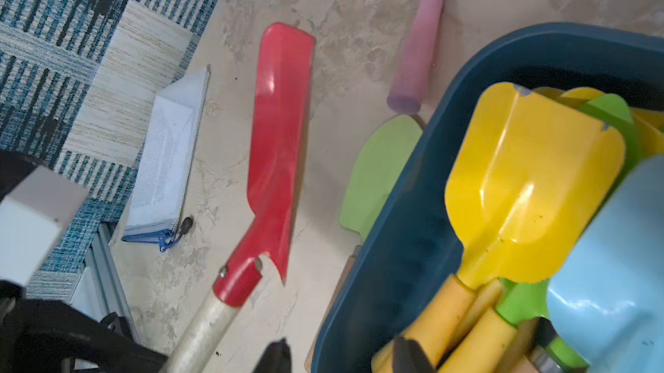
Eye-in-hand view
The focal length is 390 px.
**Question:** In a sideways sweep starting at the far left edge of the camera view, does the gripper line up with the light blue shovel at pixel [661, 285] after or before its current spot?
**Answer:** after

**Question:** In a horizontally flipped print of this photo, which half, left or right, should you tell a friend to check for the light blue shovel at pixel [661, 285]?
**Answer:** left

**Question:** Trimming the picture strip by strip from its bottom, does the yellow shovel at pixel [542, 156] survive longer than the light blue shovel at pixel [661, 285]?
**Answer:** yes

**Question:** Answer false or true: in the wrist camera view, the gripper is to the left of the yellow shovel at pixel [542, 156].
**Answer:** true

**Question:** From the camera's view, if the gripper moved a little rightward, would the space between it and the yellow shovel at pixel [542, 156] get larger or smaller?
**Answer:** smaller

